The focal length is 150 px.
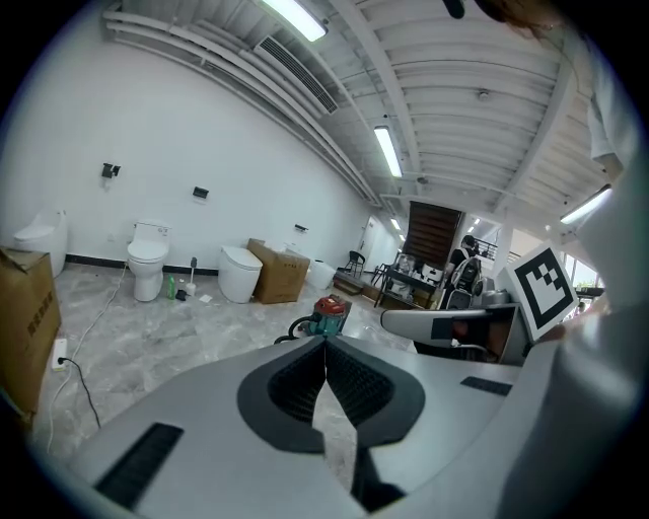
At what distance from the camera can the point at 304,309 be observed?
202.1 cm

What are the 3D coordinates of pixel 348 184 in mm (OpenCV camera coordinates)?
(613, -1941, 3587)

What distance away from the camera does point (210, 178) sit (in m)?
1.503

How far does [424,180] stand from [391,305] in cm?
263.6

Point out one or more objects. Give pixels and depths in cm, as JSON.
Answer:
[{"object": "vacuum", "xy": [330, 312], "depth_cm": 134.3}]

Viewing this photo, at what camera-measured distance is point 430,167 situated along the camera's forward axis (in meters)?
2.265

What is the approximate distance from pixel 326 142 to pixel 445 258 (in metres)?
4.462

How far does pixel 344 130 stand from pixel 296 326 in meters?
3.108

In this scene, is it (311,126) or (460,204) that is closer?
(311,126)

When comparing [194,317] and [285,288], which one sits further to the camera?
[285,288]

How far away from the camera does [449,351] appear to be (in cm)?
10.7

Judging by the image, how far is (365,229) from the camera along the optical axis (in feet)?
16.593

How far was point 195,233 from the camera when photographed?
1594 mm

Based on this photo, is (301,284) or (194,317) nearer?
(194,317)

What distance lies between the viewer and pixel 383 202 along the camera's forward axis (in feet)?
13.394

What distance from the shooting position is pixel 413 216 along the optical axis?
3.880 m

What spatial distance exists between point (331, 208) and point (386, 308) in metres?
2.605

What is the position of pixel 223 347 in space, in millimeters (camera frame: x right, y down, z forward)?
(-729, 620, 918)
